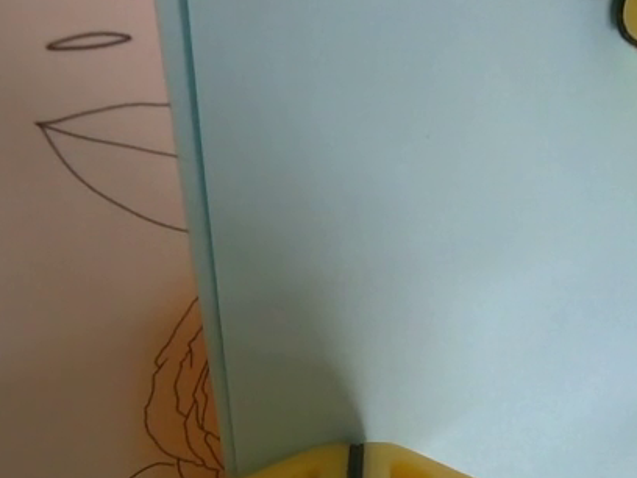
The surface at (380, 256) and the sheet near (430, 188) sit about 1.2 cm from each other.
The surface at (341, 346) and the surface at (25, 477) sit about 4.2 cm from each other.
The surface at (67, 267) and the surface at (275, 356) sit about 2.9 cm from each other.
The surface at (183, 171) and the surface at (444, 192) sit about 3.8 cm from each other.
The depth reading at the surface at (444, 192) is 8.8 cm.
